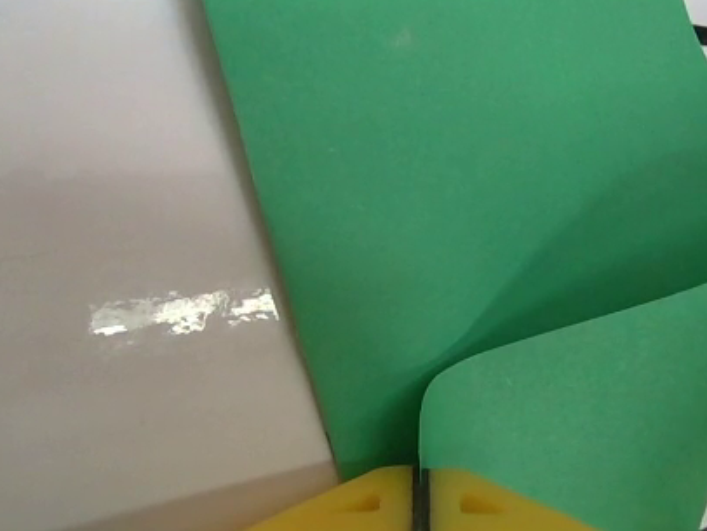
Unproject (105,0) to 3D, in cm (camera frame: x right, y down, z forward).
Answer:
(-2.8, -3.0, 7.9)

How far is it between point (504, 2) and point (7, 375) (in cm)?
8.6

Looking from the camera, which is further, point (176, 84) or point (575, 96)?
point (575, 96)

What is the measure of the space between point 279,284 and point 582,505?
0.202ft

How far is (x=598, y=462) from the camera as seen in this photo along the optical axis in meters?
0.108

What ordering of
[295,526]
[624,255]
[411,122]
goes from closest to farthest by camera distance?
[295,526] → [411,122] → [624,255]

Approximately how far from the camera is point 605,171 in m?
0.116

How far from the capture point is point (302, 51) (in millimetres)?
89

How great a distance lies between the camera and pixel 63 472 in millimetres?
77

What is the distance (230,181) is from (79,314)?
23 mm

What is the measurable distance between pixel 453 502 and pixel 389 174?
0.043 m

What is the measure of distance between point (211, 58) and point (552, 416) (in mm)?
71

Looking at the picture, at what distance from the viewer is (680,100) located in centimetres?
12.6

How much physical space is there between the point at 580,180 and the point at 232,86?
6.0 centimetres

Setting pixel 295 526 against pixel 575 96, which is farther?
pixel 575 96

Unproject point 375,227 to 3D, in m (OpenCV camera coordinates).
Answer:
(0.003, -0.005, 0.094)

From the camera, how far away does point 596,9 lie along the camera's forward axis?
11.6 cm

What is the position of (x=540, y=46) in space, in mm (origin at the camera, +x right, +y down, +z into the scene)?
(31, -36, 110)

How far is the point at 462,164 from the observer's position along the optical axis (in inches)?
3.99

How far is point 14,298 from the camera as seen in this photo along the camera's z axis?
0.245 feet

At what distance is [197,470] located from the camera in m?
0.084

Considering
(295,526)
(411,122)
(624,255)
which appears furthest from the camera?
(624,255)

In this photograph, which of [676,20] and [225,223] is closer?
[225,223]
